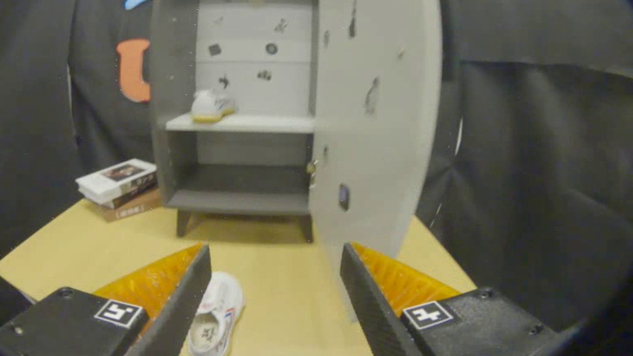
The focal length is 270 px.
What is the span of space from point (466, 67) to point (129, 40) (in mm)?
1466

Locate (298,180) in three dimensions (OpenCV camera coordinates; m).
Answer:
(-0.047, 0.009, 0.721)

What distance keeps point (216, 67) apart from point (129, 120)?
0.50 meters

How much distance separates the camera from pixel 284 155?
82.2cm

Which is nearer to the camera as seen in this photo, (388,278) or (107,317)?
(107,317)

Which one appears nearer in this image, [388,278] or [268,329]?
[388,278]

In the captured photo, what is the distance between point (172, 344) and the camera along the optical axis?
73mm

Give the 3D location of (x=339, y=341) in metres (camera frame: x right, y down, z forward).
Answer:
(0.053, 0.317, 0.372)

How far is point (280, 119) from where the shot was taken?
62.4 cm

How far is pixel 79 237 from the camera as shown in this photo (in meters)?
0.49

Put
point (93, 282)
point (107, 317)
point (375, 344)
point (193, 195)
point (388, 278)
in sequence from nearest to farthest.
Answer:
point (107, 317) → point (375, 344) → point (388, 278) → point (93, 282) → point (193, 195)

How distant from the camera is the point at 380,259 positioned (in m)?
0.14

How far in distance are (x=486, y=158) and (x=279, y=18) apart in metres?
1.04

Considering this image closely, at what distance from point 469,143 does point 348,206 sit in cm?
103.5

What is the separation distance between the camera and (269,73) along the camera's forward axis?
0.73 m

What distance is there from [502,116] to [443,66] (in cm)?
36.6

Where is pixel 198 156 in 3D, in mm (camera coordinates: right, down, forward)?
(-366, -73, 775)

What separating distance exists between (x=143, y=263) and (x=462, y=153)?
1.33 m

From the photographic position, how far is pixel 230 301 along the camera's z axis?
40.1 cm

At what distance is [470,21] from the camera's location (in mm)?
855

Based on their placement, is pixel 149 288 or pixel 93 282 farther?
pixel 93 282

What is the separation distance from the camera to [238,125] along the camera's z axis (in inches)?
21.15

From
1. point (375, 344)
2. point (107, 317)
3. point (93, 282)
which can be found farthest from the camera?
point (93, 282)
